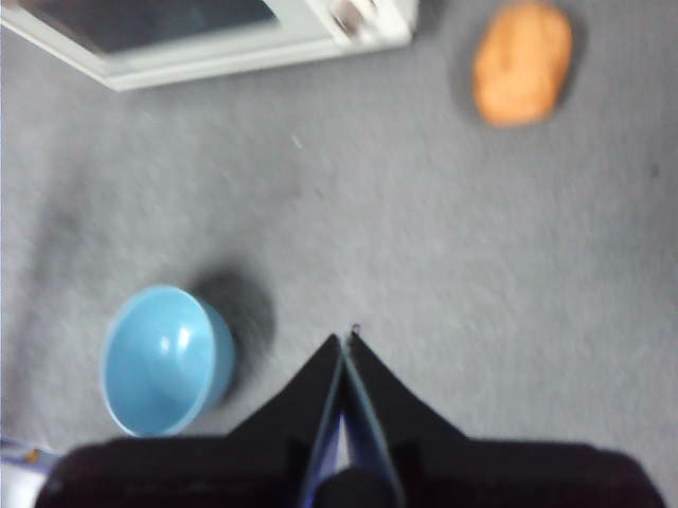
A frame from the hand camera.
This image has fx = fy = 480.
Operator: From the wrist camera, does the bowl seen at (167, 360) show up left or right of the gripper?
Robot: Left.
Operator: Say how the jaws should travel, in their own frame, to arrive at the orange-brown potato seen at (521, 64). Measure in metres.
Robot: Right 0.116 metres, up 0.074 metres, forward 0.224 metres.
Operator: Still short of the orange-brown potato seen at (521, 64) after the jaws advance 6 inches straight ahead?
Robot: Yep.
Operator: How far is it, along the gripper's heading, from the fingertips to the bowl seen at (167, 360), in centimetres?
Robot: 26.5 centimetres.
